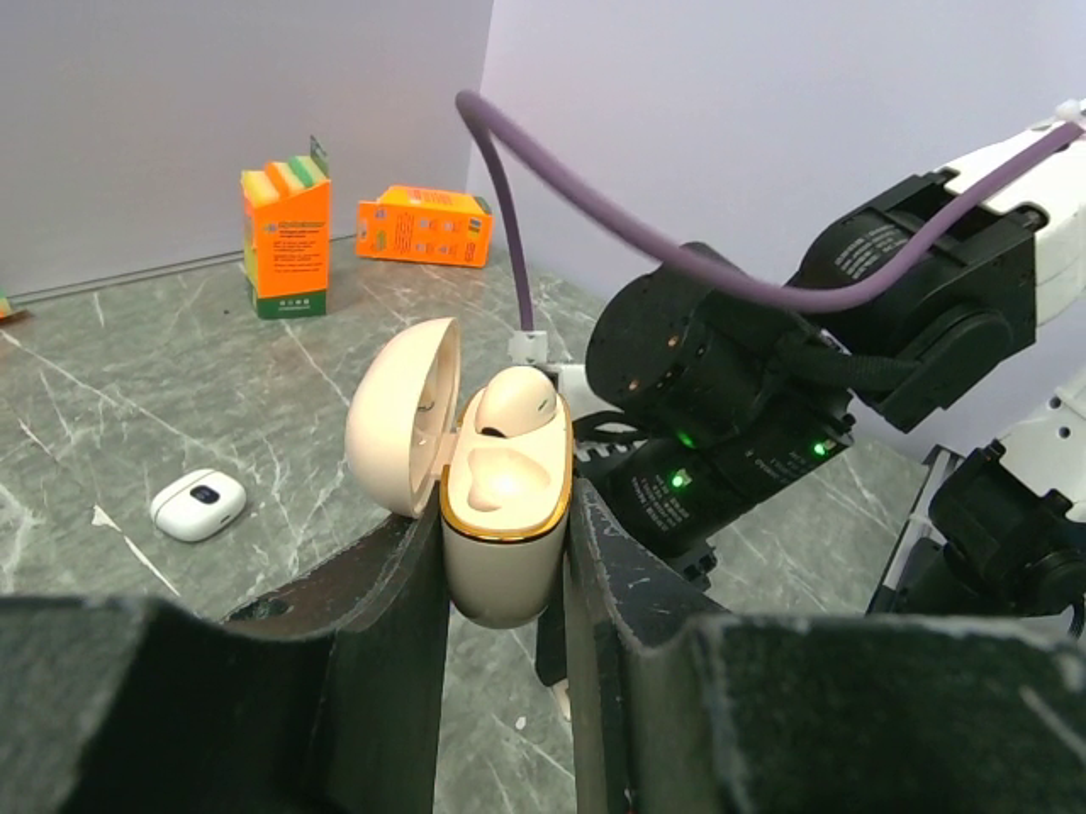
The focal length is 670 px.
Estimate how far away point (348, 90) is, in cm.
76.5
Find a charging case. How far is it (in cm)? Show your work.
Position in the image: (506, 487)
Endpoints: (385, 346), (558, 564)
Size in the image = sqrt((558 - 385)**2 + (564 - 346)**2) = 278 px
Real size ~ 5.0 cm
Distance from the camera = focal length * real size / size in the image = 670 * 5.0 / 278 = 12.1 cm
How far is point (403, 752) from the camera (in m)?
0.086
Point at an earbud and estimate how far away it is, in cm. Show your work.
Position in the image: (518, 402)
Endpoints: (481, 401), (555, 401)
Size in the image = 555 - 481 = 74 px
Real size ~ 1.5 cm
Distance from the camera = focal length * real size / size in the image = 670 * 1.5 / 74 = 13.6 cm
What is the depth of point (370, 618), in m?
0.072
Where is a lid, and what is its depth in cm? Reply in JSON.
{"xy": [404, 397], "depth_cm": 10.9}
